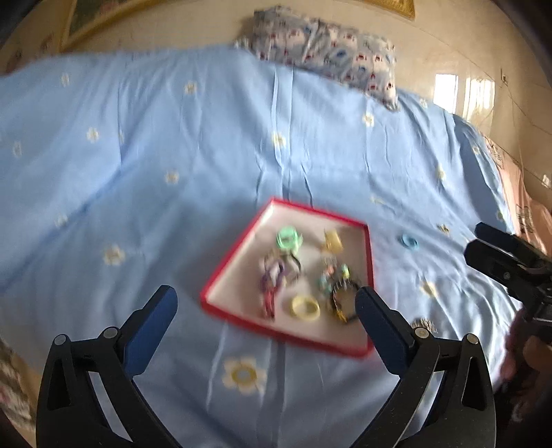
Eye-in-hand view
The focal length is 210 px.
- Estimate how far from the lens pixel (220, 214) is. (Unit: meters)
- 0.455 m
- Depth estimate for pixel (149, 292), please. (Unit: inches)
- 11.0 in
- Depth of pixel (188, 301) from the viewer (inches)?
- 10.3 in
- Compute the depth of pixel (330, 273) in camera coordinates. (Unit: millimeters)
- 315 mm
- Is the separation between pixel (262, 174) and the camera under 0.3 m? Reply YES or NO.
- NO
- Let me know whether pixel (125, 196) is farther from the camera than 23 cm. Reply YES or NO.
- YES
